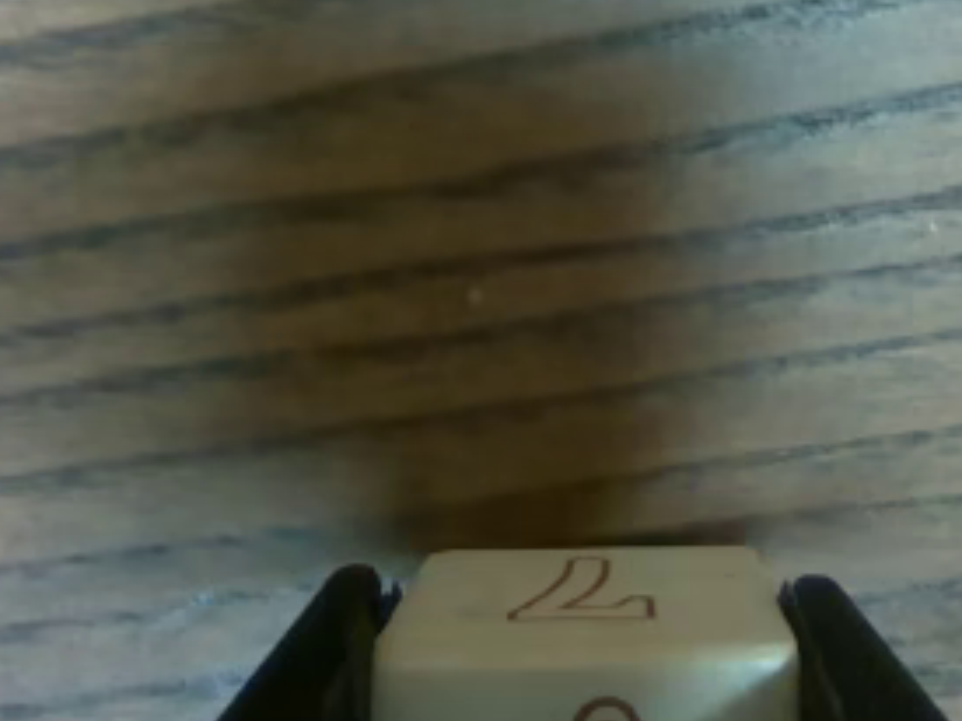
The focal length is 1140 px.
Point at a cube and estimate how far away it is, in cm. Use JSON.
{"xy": [582, 698], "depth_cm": 7.8}
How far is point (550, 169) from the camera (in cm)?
10.6
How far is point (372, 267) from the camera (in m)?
0.106
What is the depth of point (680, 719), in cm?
7.9
